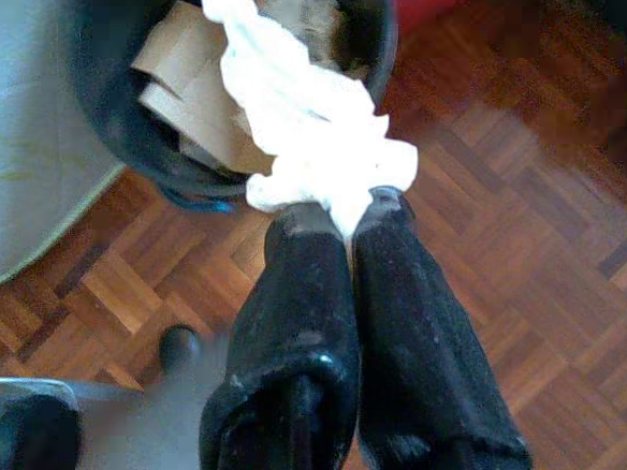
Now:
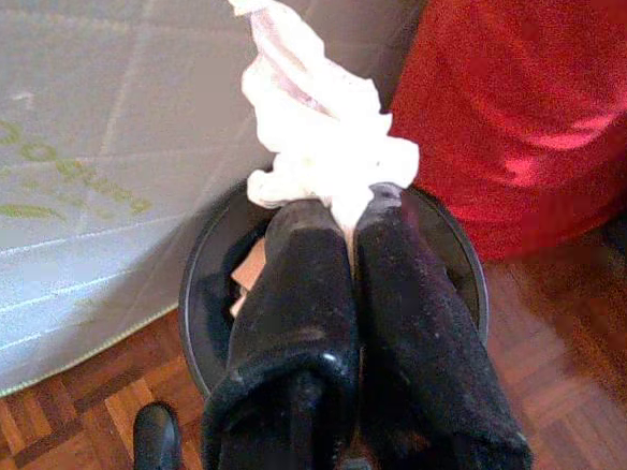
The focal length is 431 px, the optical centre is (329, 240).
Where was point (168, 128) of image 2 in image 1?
out of view
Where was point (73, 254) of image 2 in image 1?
out of view
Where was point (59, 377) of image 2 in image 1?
[30, 268]
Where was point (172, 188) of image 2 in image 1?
out of view
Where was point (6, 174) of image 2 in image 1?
out of view
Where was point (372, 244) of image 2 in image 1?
on the gripper
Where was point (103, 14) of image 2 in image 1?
out of view
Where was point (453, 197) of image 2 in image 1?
out of view
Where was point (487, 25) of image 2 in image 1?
out of view
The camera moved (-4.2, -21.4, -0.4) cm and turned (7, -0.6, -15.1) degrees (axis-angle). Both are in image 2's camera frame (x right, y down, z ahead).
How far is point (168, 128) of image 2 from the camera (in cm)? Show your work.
Match in image 1: out of view, so can't triangulate
Depth by eye ≈ 28.2 cm
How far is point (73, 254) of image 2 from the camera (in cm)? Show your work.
Match in image 1: out of view, so can't triangulate
Depth by eye ≈ 35.8 cm
